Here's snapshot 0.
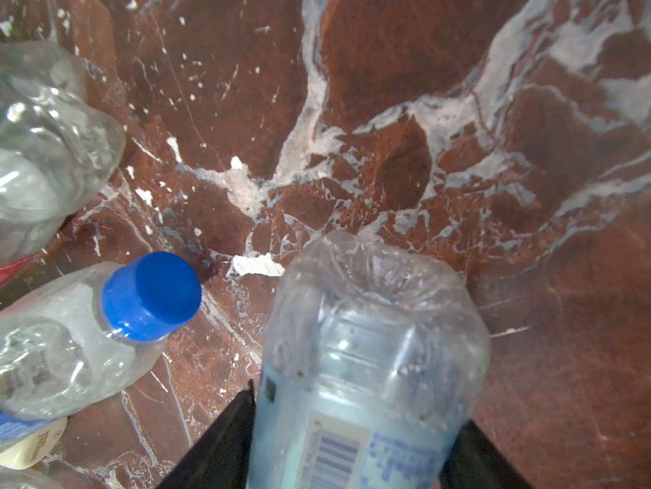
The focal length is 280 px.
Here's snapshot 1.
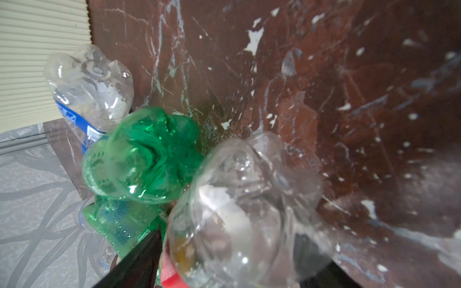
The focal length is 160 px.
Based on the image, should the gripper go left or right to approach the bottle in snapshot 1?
left
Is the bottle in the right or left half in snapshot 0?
left
